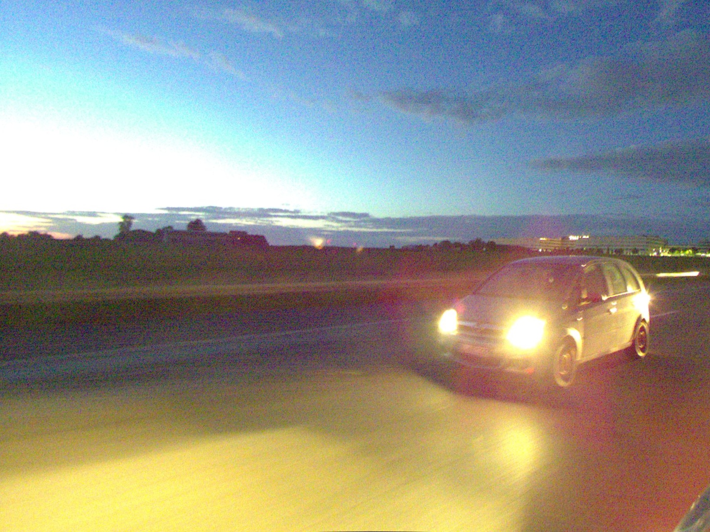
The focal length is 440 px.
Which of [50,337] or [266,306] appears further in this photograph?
[266,306]

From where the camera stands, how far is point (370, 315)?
12.4 metres

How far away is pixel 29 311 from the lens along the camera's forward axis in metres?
10.6

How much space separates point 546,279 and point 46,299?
11.0m

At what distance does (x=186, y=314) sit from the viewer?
12.3 meters

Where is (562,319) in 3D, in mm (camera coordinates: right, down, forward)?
(2524, 629, 5239)

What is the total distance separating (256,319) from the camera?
11469 millimetres

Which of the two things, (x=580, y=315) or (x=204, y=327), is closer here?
(x=580, y=315)

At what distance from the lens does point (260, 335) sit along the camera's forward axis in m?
9.09

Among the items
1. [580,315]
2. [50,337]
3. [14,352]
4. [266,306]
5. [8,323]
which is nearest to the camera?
[580,315]

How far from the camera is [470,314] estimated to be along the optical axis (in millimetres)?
6139

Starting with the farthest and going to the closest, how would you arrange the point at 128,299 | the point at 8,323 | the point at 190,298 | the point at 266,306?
the point at 266,306 → the point at 190,298 → the point at 128,299 → the point at 8,323

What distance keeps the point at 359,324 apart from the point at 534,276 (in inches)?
184

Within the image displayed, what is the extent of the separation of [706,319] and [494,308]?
927cm

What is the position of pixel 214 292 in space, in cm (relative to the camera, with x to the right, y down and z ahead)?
(-409, 76, 1308)

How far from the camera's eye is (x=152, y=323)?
1072 centimetres

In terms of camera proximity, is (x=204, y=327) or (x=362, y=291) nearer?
(x=204, y=327)

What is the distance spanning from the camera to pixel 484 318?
19.2 feet

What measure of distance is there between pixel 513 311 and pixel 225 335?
5947 millimetres

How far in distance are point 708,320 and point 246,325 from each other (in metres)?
11.9

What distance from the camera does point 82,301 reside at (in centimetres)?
1114

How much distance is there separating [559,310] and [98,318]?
10561 millimetres

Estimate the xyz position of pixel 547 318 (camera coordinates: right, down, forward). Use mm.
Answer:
(2356, 622, 5279)
